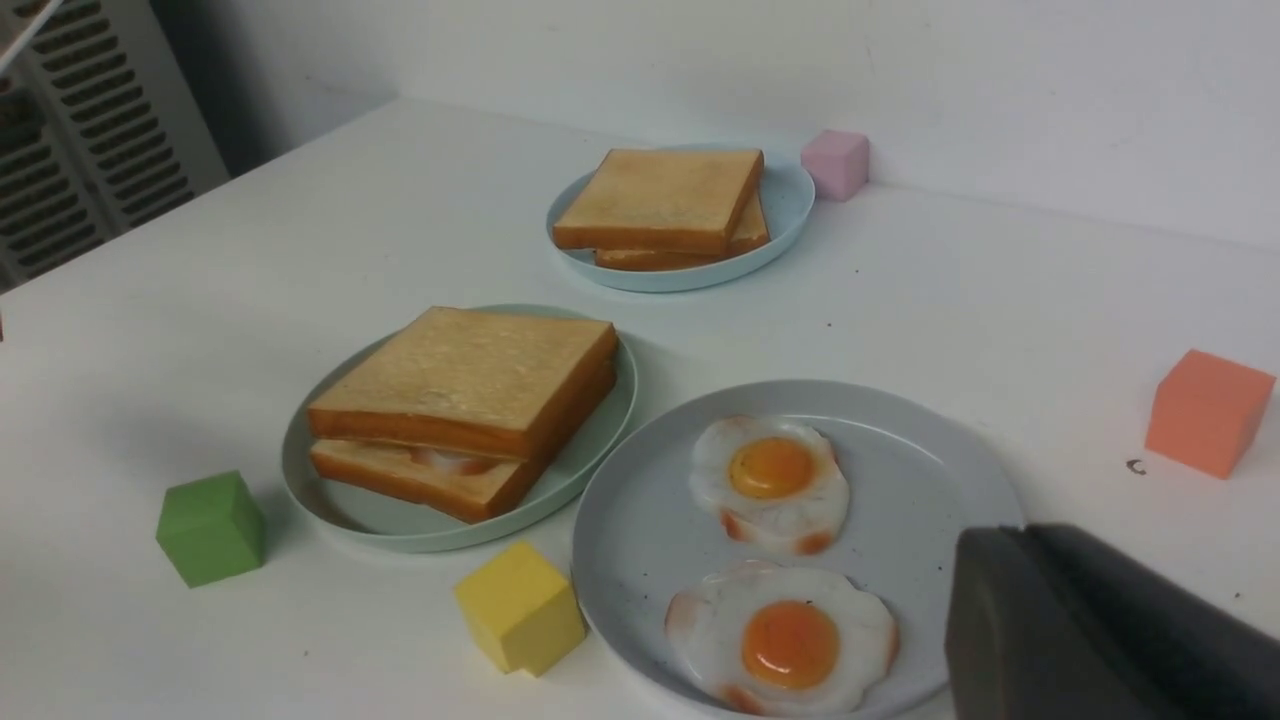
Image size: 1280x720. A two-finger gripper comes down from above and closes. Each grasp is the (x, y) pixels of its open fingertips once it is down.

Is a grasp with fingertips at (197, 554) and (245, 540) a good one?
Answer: No

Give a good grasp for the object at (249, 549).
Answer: [[157, 564], [286, 525]]

